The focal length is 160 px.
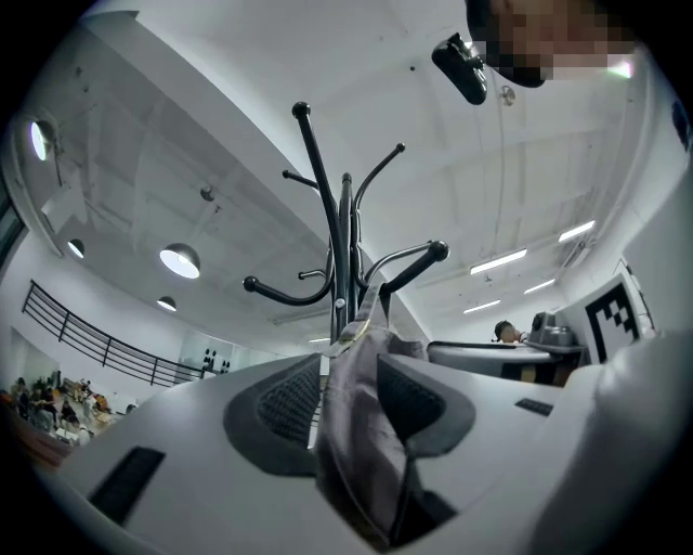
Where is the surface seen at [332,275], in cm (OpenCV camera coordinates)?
(-2.1, -0.2, 21.3)

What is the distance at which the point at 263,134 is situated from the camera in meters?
0.554

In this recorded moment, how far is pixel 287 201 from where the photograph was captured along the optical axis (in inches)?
34.39

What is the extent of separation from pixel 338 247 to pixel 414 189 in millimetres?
2513

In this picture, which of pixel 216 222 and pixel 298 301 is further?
pixel 216 222

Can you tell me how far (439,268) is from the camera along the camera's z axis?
3586mm

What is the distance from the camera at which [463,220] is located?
250.3cm

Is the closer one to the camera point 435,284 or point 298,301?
point 298,301

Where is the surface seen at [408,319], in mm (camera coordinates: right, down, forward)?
(1039, 729, 2703)

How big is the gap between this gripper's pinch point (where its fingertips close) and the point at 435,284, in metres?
4.554

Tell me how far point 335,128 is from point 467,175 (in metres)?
1.943

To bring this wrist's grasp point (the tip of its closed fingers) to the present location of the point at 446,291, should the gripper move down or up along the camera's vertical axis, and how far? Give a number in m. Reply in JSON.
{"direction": "down", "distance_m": 0.340}

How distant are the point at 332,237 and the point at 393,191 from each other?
2.419m

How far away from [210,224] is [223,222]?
26.7 centimetres

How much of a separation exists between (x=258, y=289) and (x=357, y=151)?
2220 mm

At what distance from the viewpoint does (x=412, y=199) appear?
2.291 metres

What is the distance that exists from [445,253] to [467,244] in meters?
3.727

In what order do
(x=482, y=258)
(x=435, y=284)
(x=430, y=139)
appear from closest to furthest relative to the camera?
1. (x=430, y=139)
2. (x=482, y=258)
3. (x=435, y=284)

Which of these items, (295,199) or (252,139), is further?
(295,199)

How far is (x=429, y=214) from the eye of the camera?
8.125ft

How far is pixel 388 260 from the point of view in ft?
0.913

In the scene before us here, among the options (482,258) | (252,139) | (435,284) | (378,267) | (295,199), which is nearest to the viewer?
(378,267)

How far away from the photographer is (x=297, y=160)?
0.781m

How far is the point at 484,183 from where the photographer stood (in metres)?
1.895

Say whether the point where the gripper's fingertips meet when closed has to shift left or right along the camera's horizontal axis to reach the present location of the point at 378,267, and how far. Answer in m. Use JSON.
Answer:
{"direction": "right", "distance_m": 0.039}

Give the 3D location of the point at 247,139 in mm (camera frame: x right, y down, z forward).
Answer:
(-477, -650, 554)

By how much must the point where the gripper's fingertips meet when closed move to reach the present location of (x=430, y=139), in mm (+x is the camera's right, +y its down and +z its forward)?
(1010, -1787, 1445)
